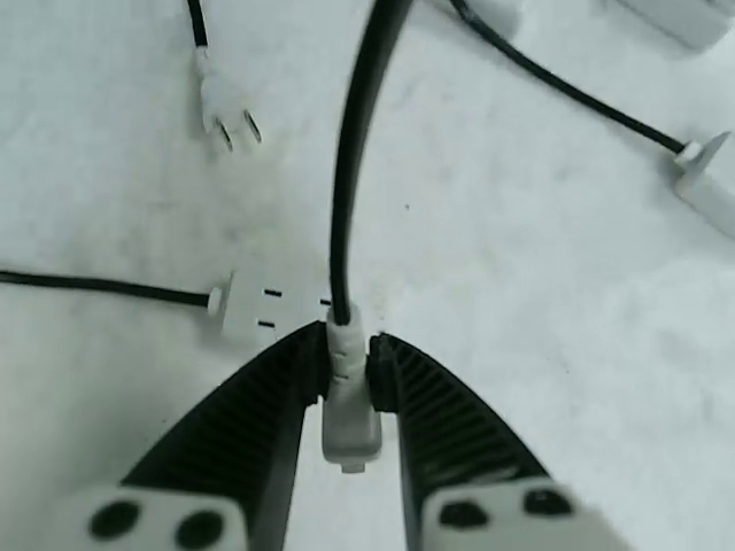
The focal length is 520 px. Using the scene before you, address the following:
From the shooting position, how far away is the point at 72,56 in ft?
0.850

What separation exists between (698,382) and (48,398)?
10.61 inches

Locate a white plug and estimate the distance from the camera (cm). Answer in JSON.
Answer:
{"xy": [347, 419], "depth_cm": 13.0}

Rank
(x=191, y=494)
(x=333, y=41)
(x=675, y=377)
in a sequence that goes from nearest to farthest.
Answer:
(x=191, y=494) < (x=675, y=377) < (x=333, y=41)

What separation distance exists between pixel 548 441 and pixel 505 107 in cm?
14.6

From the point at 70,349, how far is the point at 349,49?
0.184 meters

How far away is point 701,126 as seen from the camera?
9.22 inches

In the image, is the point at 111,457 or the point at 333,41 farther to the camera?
the point at 333,41

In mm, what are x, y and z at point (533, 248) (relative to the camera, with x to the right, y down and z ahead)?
(75, -8, 226)

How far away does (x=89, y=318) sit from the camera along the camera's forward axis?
0.228 m

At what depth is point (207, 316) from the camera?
22.6 cm

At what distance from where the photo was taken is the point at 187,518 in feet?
0.236

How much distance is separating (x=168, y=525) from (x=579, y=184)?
21.4 cm

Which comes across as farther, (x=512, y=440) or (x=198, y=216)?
(x=198, y=216)

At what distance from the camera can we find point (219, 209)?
0.237 metres

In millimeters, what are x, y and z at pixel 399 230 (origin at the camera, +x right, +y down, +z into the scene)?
(17, -17, 230)

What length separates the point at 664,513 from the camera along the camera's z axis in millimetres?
204

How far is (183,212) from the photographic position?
237mm

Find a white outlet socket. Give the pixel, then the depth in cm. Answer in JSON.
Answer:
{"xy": [267, 313], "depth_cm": 22.4}
